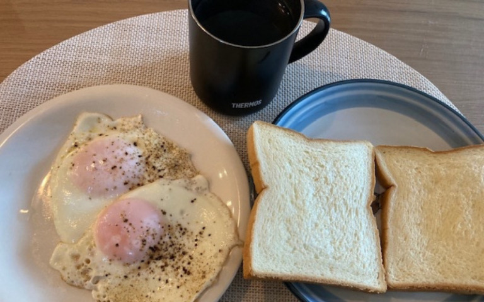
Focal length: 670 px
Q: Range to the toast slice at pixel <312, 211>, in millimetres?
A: Roughly 470 millimetres
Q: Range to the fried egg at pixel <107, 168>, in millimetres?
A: Roughly 476 millimetres
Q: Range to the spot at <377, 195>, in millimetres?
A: Roughly 500 millimetres
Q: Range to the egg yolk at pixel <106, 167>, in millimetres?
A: Roughly 477 millimetres
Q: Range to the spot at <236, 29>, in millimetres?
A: Roughly 461 millimetres
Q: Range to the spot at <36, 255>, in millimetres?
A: Roughly 446 millimetres
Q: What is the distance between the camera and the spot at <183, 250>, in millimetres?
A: Roughly 458 millimetres
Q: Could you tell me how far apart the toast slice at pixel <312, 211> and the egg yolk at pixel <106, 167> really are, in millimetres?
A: Roughly 150 millimetres
